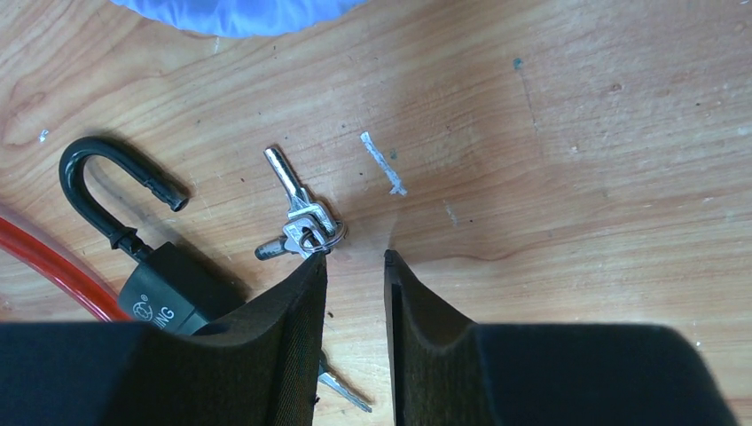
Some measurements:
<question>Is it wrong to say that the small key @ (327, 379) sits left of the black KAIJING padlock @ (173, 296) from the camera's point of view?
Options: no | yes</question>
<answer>yes</answer>
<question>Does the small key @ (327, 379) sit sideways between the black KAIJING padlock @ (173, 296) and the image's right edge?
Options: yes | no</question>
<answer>yes</answer>
